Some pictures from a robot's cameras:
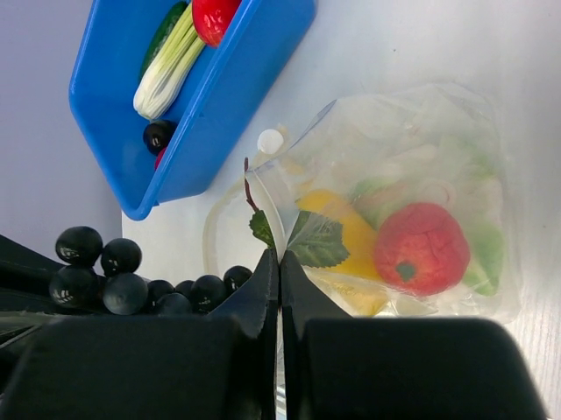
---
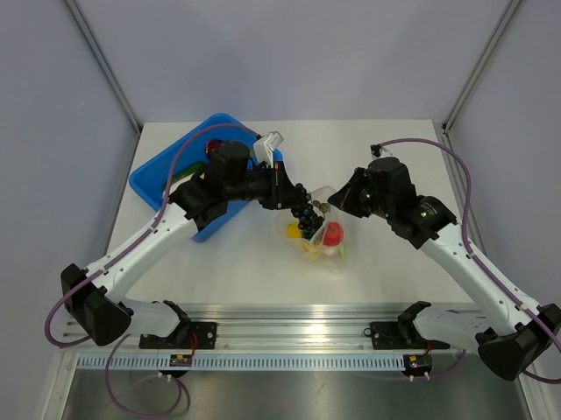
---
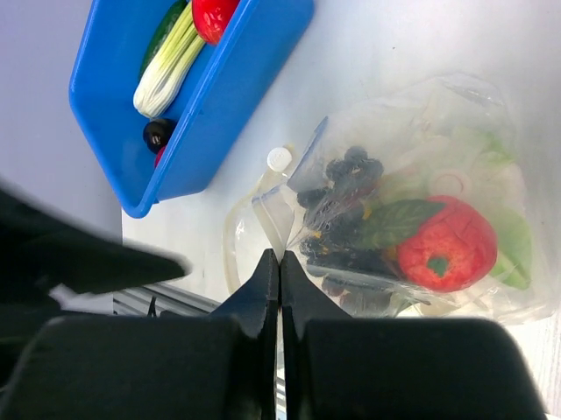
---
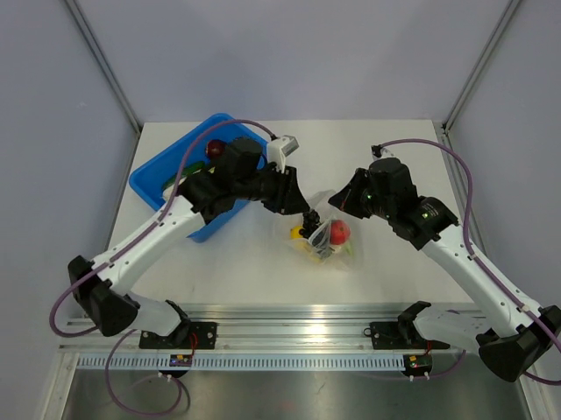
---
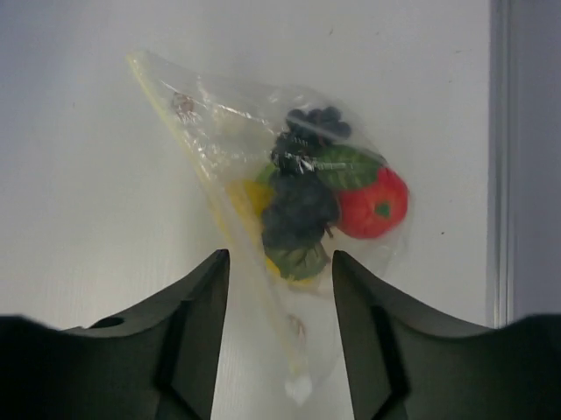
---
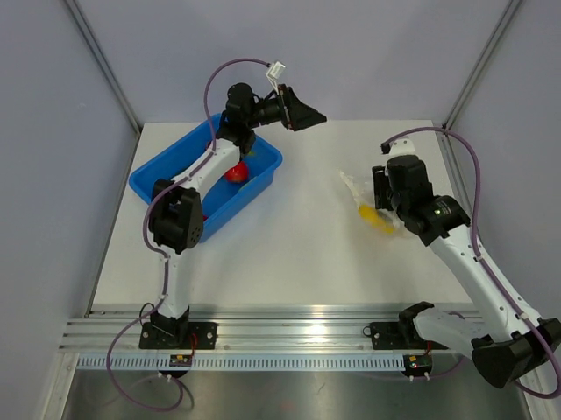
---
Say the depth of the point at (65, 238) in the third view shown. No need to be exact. Around 166 millimeters.
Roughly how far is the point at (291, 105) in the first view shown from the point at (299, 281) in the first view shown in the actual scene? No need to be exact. Around 382 millimeters.
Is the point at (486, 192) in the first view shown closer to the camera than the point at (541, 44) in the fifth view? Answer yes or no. Yes.
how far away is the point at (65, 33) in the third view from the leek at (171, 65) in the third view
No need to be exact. Around 310 millimeters.
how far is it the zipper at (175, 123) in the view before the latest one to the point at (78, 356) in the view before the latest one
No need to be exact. Around 371 millimeters.
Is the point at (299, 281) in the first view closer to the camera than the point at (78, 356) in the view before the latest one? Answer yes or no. No.
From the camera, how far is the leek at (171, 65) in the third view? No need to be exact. Around 546 millimeters.
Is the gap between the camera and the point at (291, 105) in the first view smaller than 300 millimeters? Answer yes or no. No.
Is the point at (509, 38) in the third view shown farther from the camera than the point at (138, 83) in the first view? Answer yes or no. No.
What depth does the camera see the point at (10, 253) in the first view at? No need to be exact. Around 158 millimeters.
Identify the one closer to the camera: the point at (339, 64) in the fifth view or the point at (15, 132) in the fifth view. The point at (15, 132) in the fifth view.
